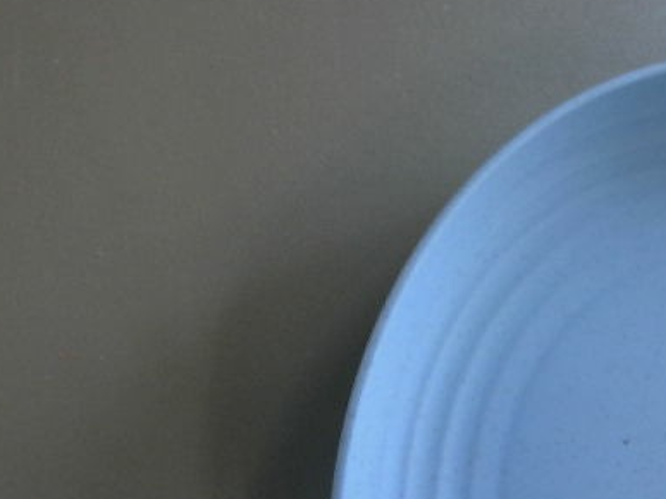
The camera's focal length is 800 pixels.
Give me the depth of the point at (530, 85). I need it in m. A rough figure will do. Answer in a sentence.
In camera coordinates, the point at (530, 85) has a depth of 0.21 m.
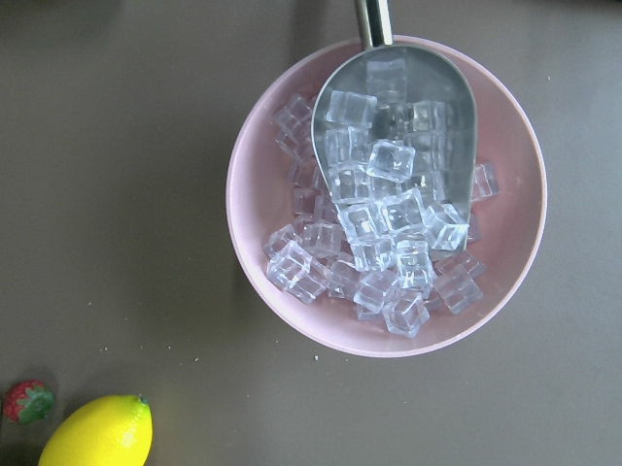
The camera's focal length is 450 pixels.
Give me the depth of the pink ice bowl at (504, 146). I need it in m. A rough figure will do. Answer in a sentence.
In camera coordinates, the pink ice bowl at (504, 146) has a depth of 0.30 m.
